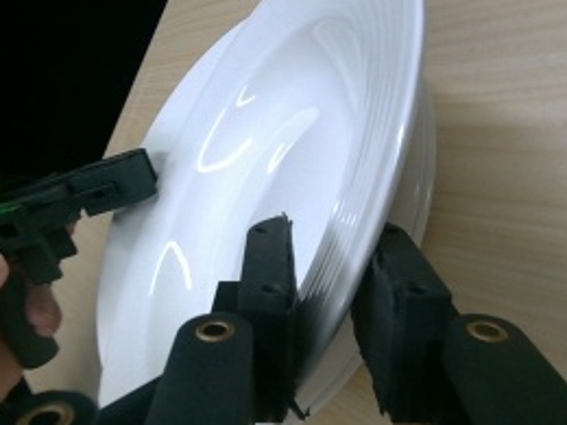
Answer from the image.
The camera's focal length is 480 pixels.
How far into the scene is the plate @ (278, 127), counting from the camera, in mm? Roughly 226mm.
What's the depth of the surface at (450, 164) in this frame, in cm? Roughly 18.6cm.
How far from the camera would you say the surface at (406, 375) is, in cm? Roughly 7.3cm.
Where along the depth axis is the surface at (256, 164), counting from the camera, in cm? Roughly 23.6cm.
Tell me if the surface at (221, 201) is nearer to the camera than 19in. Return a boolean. True
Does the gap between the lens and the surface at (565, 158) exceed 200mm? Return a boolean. False
